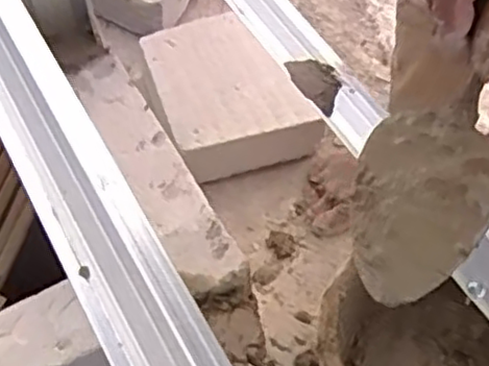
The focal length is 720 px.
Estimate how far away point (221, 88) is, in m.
0.982
